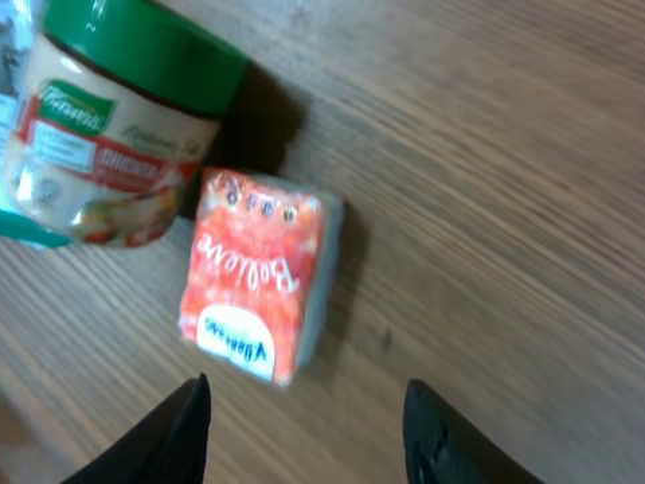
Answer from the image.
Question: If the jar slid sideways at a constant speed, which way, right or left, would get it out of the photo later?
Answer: right

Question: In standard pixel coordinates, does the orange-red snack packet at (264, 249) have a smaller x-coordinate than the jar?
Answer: no

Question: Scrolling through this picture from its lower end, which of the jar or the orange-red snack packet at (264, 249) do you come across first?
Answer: the orange-red snack packet

